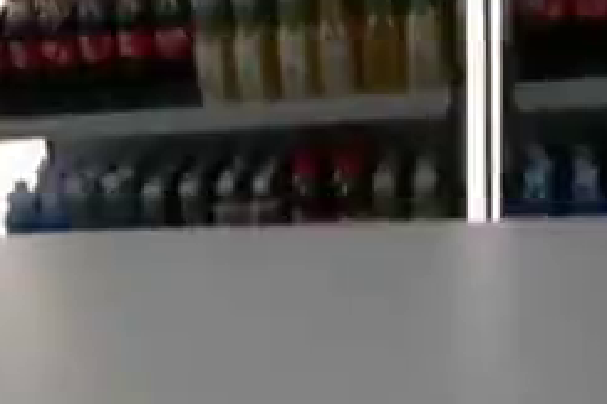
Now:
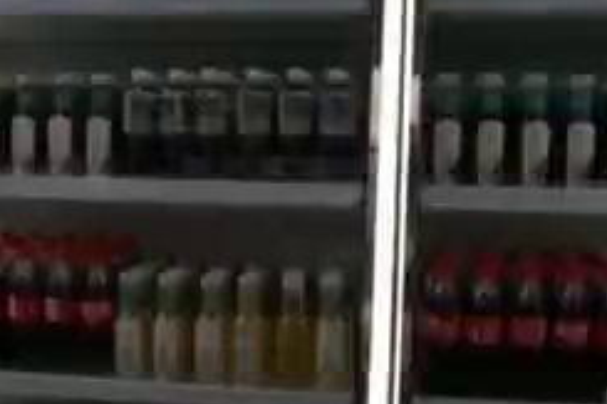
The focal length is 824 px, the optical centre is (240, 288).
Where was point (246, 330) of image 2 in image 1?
[330, 38]
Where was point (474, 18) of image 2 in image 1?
out of view
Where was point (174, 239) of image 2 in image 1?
out of view
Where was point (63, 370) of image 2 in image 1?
[149, 106]
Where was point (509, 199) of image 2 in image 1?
out of view
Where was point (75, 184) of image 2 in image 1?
out of view
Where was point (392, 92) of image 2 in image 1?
out of view
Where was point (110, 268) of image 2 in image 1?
out of view
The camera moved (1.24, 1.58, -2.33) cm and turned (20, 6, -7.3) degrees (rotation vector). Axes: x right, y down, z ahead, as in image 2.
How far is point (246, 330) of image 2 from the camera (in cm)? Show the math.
In image 1: (330, 38)
Lens distortion: small
Corrected for the turn = (330, 38) rotated by (-20, -6, 7.3) degrees = (252, 340)
Disparity in y = 340 − 330 = 10 px
Pixels from centre = 340 − 288 = 52 px
Depth = (focal length × move down − pixels from centre × move ahead) / disparity = (824 × 1.58 − 52 × (-2.33)) / 10 = (1301.92 − (-121.16)) / 10 = 1423.08 / 10 = 142.3 cm
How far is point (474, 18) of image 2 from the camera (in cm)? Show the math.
In image 1: out of view, so can't triangulate
Estimated depth ≈ 140.1 cm
